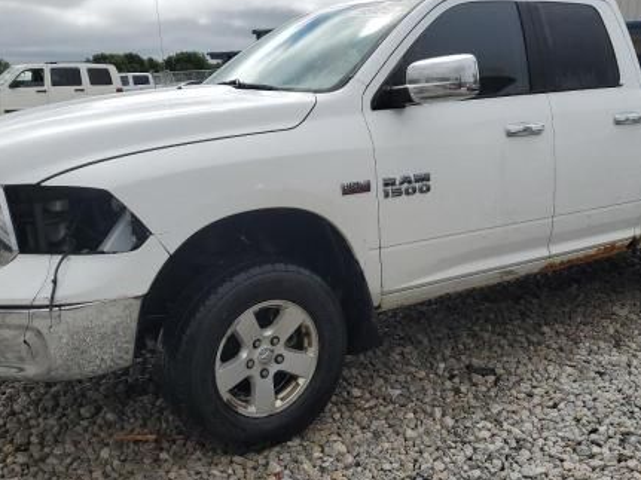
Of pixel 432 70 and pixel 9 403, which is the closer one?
pixel 432 70

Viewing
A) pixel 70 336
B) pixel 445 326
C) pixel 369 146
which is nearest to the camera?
pixel 70 336

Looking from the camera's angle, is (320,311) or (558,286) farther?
(558,286)

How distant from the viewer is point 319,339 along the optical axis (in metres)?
3.11

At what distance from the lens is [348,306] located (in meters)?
3.34

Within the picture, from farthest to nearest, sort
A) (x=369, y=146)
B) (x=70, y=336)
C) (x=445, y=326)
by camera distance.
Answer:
(x=445, y=326) > (x=369, y=146) > (x=70, y=336)

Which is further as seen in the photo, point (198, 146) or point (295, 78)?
point (295, 78)

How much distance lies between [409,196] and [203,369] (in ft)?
3.88

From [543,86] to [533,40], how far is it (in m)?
0.26

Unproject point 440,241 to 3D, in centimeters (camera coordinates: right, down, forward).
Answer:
(58, 1, 341)

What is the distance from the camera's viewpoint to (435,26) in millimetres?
3480

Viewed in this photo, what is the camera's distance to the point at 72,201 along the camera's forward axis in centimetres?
270

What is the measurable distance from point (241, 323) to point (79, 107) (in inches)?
48.3

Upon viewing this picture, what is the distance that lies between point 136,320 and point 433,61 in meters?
1.57

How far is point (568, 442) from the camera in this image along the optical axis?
3.13 meters

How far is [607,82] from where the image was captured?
13.3 ft

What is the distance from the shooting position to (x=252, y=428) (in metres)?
3.03

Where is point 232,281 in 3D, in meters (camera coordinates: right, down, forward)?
(-0.34, 0.16, 2.89)

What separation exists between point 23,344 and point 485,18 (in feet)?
8.67

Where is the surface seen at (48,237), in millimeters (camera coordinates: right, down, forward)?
(-986, -12, 2711)

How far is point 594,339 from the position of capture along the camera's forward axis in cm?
425

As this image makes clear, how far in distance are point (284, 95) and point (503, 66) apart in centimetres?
122

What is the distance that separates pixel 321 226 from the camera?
3146 millimetres
